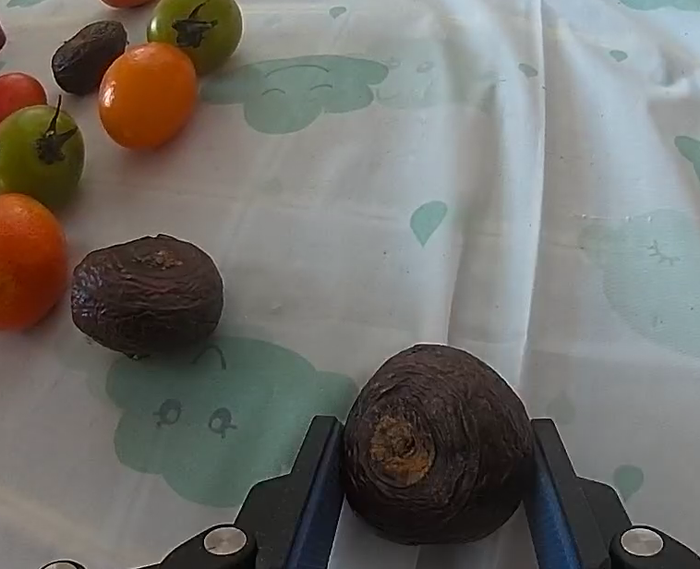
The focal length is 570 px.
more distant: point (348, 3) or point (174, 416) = Point (348, 3)
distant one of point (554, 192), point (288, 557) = Point (554, 192)
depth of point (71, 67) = 0.202 m
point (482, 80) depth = 0.190 m
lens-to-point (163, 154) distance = 0.188 m
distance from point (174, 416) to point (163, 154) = 0.095 m
